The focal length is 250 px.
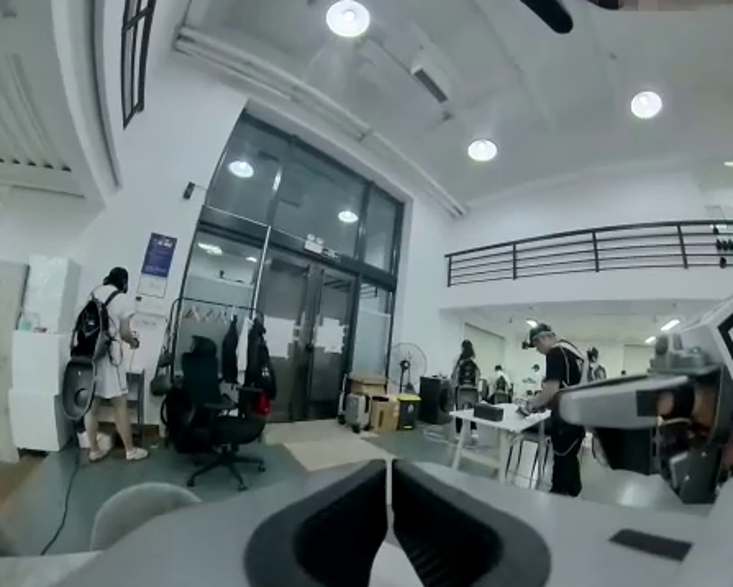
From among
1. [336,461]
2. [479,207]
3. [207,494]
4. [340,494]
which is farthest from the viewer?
[479,207]

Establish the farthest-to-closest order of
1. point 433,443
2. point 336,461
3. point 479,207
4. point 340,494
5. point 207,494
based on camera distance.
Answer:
1. point 479,207
2. point 433,443
3. point 336,461
4. point 207,494
5. point 340,494

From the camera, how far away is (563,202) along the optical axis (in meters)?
3.510

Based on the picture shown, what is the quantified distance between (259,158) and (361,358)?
364.2 centimetres

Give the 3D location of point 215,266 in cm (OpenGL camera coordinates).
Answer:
(-194.9, 40.2, -302.1)

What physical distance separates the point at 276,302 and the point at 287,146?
2.558 metres

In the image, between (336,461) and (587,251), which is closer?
(336,461)

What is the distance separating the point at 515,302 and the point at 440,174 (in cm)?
274.6

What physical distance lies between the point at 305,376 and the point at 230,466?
6.586 ft

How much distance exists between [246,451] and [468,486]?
2.874 metres

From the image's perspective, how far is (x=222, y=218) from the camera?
3100 mm

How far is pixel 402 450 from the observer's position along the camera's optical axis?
103.76 inches

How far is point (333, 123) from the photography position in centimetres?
373.2

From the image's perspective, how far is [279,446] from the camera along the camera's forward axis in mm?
2381

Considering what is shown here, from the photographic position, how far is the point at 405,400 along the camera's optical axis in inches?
141.51

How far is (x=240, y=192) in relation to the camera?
330.8 centimetres

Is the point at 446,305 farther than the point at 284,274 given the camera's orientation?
Yes

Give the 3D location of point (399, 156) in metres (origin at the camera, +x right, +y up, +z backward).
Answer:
(0.533, 2.411, -4.160)

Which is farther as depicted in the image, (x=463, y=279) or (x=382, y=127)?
(x=463, y=279)

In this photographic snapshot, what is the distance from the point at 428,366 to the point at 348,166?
4051 mm

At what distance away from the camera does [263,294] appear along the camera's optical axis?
3.421 metres

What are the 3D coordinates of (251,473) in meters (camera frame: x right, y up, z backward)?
(-1.048, -1.517, -1.712)

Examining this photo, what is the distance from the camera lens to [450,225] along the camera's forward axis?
18.089 feet
